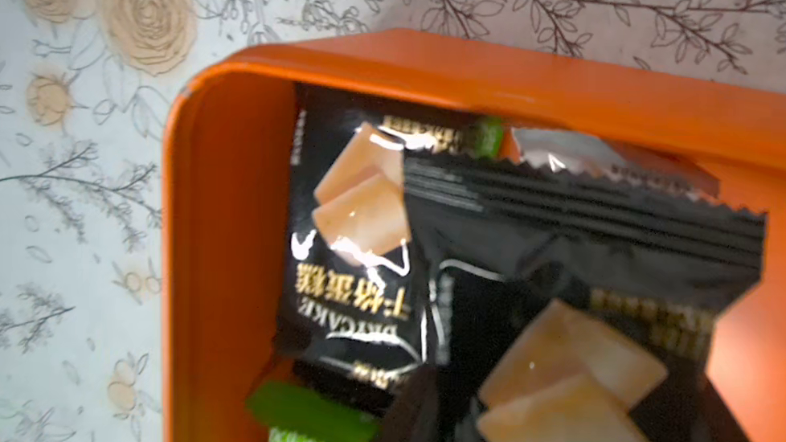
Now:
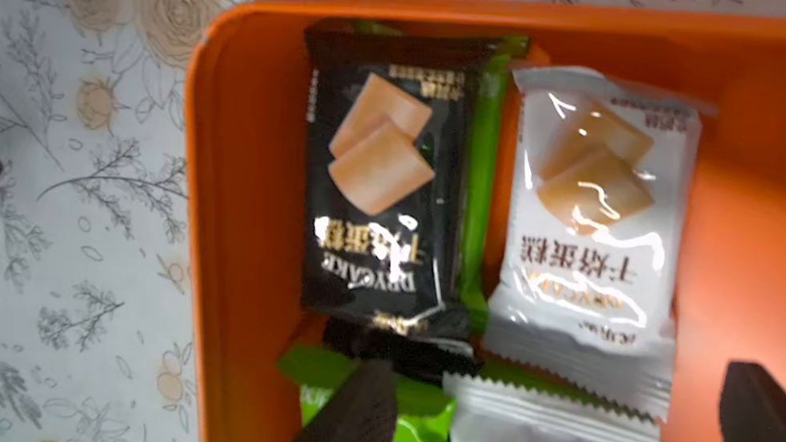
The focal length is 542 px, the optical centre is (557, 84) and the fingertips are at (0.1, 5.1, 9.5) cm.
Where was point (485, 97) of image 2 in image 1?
[481, 149]
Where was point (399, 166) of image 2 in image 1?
[388, 219]
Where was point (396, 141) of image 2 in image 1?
[386, 193]
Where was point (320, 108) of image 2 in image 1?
[305, 151]
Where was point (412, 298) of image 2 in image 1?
[394, 352]
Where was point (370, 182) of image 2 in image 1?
[355, 232]
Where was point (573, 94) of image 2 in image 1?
[573, 158]
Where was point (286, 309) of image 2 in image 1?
[258, 345]
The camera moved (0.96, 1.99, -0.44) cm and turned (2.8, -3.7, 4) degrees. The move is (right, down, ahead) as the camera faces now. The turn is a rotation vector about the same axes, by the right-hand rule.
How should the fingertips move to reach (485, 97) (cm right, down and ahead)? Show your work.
In image 1: (481, 149)
Lens distortion: small
With the camera's turn undone = (481, 149) rotated by (-2.8, 3.7, -4) degrees = (522, 179)
Shift in y = 179 − 97 = 82 px
Pixels from centre = 179 − 84 = 95 px
Depth = (focal length × move down − pixels from centre × move ahead) ÷ shift = (542 × 1.99 − 95 × (-0.44)) ÷ 82 = (1078.58 − (-41.8)) ÷ 82 = 1120.38 ÷ 82 = 13.7 cm
Right of the camera = (x − centre x) × depth ÷ focal length = (485 − 557) × 13.7 ÷ 542 = -1.8 cm
Down from the camera = (y − centre y) × depth ÷ focal length = (97 − 84) × 13.7 ÷ 542 = 0.3 cm
From the fingertips = (right, down, depth) − fingertips = (-1.8, 0.3, 13.7) − (0.1, 5.1, 9.5) = (-1.9, -4.8, 4.2) cm
Between the fingers? no
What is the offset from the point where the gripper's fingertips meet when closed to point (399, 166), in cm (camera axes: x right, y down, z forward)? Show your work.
In image 1: (388, 219)
Lens distortion: small
With the camera's turn undone = (388, 219) rotated by (-2.8, 3.7, -4) degrees = (434, 255)
Shift in y = 255 − 166 = 89 px
Pixels from centre = 255 − 84 = 171 px
Depth = (focal length × move down − pixels from centre × move ahead) ÷ shift = (542 × 1.99 − 171 × (-0.44)) ÷ 89 = (1078.58 − (-75.24)) ÷ 89 = 1153.82 ÷ 89 = 13.0 cm
Right of the camera ≈ -3.8 cm
Down from the camera ≈ 1.8 cm
From the fingertips = (right, down, depth) − fingertips = (-3.8, 1.8, 13.0) − (0.1, 5.1, 9.5) = (-3.9, -3.3, 3.5) cm
Between the fingers? no
